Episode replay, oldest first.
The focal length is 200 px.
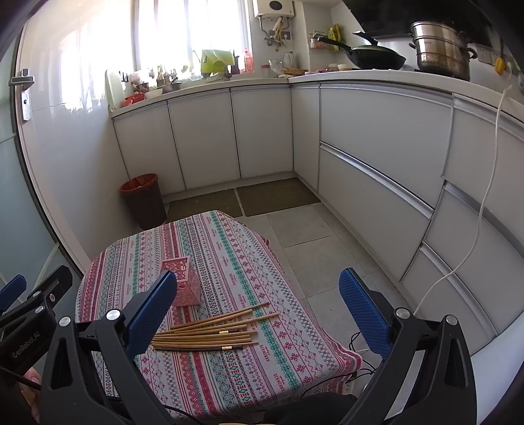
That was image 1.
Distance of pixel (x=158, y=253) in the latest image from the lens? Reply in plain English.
The camera is separated from pixel (x=158, y=253) in the latest image by 593 millimeters.
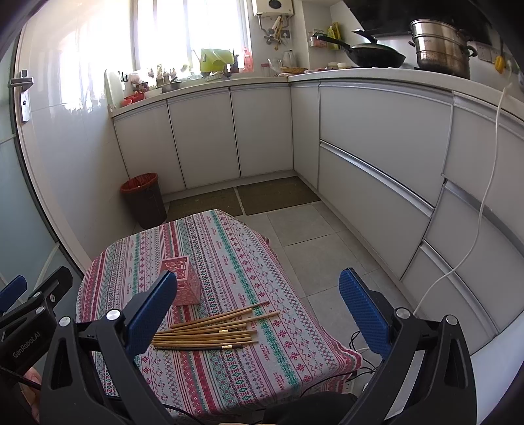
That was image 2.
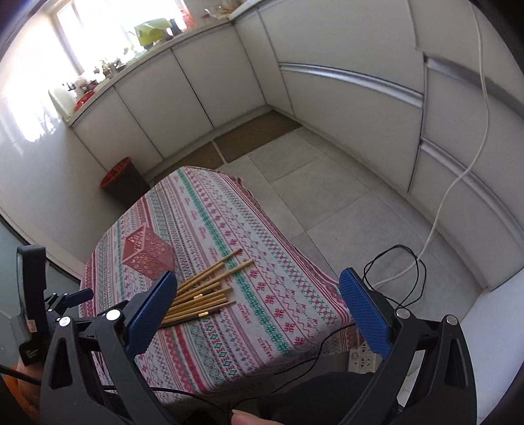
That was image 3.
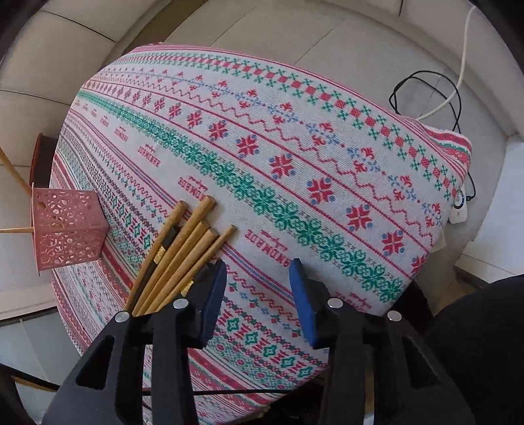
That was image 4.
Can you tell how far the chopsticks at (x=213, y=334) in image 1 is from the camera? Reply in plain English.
Measured from the camera, the chopsticks at (x=213, y=334) in image 1 is 372 millimeters away.
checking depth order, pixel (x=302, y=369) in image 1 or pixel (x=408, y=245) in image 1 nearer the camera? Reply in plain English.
Of pixel (x=302, y=369) in image 1 and pixel (x=408, y=245) in image 1, the lower depth value goes to pixel (x=302, y=369) in image 1.
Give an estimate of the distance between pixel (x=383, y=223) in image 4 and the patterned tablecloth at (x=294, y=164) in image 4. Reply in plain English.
Going straight from pixel (x=383, y=223) in image 4 to the patterned tablecloth at (x=294, y=164) in image 4 covers 67 millimeters.
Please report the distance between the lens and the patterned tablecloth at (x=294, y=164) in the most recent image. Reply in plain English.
The image puts the patterned tablecloth at (x=294, y=164) in the most recent image at a depth of 121 millimeters.
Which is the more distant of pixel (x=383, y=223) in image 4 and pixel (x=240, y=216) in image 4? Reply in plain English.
Comparing pixel (x=383, y=223) in image 4 with pixel (x=240, y=216) in image 4, the object at greater depth is pixel (x=240, y=216) in image 4.
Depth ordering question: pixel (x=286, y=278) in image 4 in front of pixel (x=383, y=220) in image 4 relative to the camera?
No
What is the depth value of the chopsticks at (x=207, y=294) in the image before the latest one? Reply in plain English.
The depth of the chopsticks at (x=207, y=294) in the image before the latest one is 346 millimeters.
